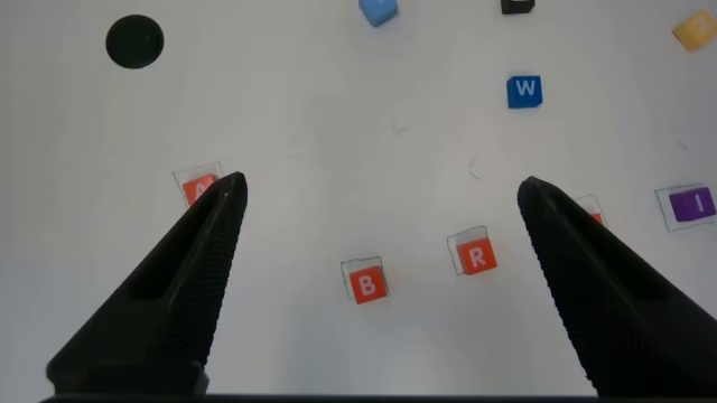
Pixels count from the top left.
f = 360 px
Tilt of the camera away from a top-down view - 6°
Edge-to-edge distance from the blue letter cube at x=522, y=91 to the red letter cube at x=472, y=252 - 126 mm
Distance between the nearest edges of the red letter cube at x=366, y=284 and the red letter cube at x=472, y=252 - 74 mm
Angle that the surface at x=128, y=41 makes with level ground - 1°
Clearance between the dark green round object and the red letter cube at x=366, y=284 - 293 mm
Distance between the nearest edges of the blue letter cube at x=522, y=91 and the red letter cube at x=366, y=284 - 212 mm
